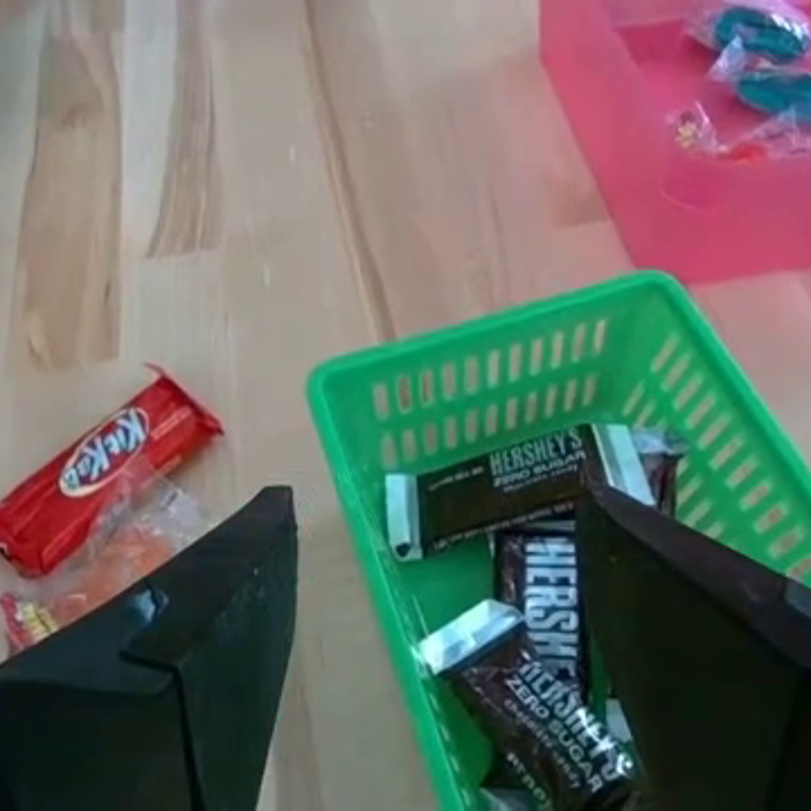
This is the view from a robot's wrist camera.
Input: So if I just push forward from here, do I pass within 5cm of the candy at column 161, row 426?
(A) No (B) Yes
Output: A
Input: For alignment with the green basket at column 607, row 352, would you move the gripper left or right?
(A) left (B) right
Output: B
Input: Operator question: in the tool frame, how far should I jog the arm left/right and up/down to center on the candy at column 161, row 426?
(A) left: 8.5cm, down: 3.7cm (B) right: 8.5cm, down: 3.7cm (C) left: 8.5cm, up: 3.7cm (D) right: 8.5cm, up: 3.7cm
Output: A
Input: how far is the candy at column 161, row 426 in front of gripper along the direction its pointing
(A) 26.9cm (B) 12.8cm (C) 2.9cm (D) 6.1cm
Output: B
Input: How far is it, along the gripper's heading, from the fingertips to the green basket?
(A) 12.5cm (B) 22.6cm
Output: A
